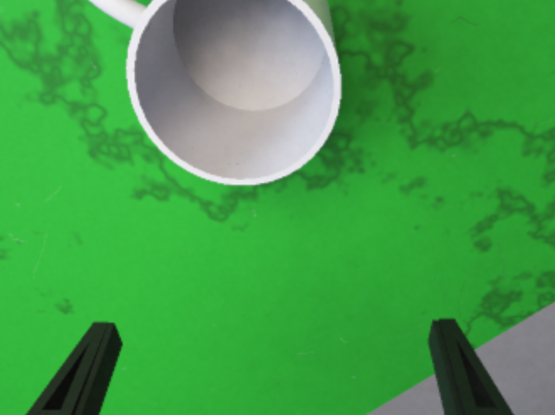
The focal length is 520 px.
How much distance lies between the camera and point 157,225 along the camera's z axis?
0.371 m

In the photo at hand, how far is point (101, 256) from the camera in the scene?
38.8 cm

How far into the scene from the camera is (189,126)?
272mm

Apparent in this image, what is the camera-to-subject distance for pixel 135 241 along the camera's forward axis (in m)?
0.379

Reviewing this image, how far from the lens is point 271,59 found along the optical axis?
303 millimetres

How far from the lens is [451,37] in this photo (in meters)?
0.296

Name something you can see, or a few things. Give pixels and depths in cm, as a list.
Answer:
- mug [226, 57]: 30.4 cm

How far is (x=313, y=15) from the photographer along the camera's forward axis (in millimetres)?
210

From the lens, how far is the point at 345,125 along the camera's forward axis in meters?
0.326
